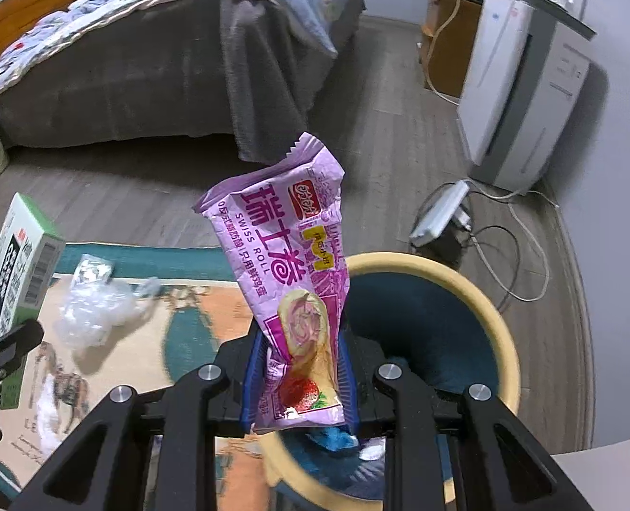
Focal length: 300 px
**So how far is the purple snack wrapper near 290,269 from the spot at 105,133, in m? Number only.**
0.949

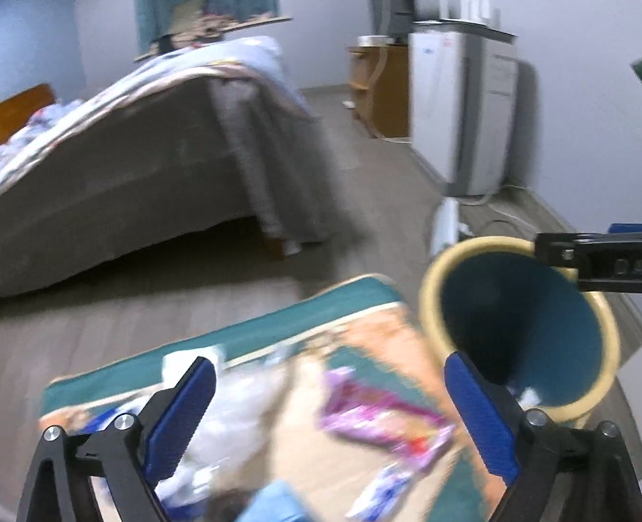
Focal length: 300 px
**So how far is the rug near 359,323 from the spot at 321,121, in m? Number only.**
1.774

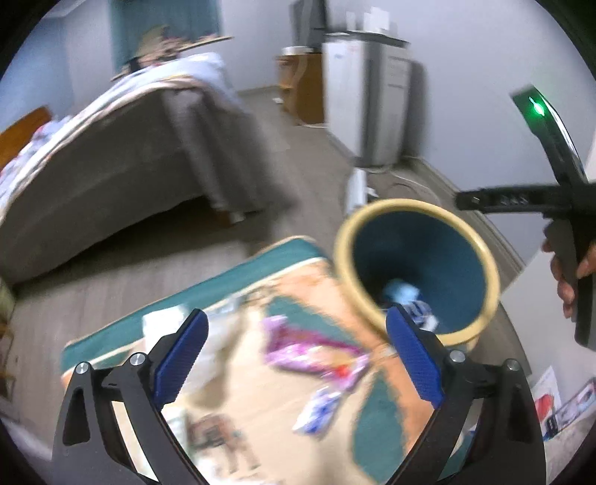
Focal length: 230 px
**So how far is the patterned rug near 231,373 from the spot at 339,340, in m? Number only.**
0.133

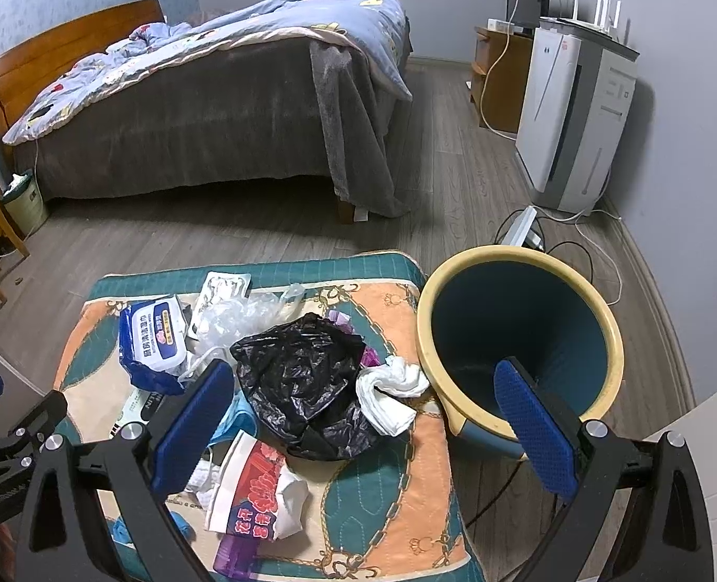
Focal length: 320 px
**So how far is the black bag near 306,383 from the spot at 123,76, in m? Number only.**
1.061

